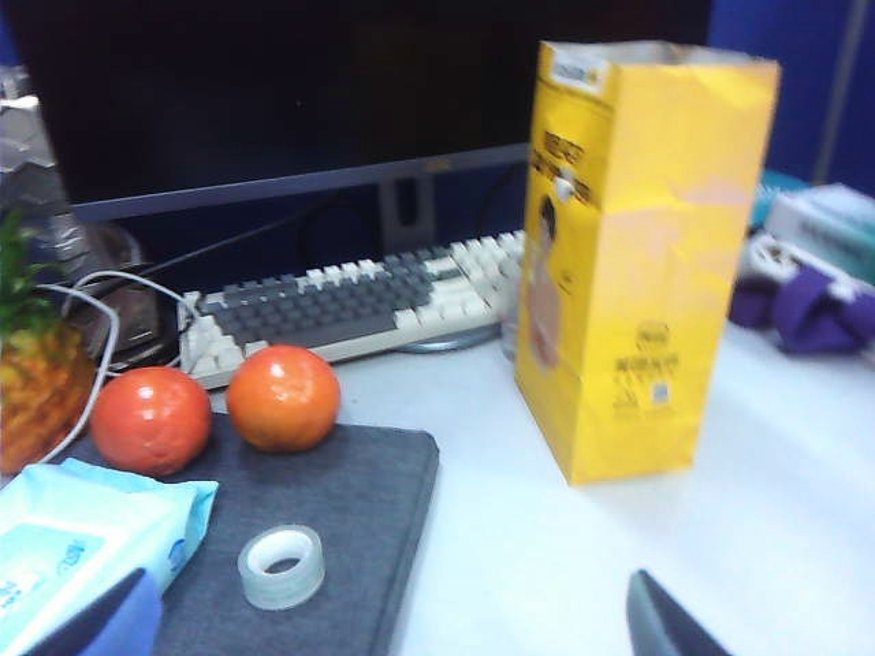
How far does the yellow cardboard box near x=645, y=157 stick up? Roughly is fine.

I'd say 277 mm.

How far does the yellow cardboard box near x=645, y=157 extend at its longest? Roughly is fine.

Roughly 314 mm.

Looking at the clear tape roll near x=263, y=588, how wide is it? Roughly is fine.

I'd say 44 mm.

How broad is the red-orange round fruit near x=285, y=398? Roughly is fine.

I'd say 77 mm.

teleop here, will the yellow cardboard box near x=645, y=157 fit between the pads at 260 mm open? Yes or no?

Yes

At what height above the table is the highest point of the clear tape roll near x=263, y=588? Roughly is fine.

It reaches 45 mm.

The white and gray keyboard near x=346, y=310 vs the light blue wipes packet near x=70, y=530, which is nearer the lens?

The light blue wipes packet, I think.

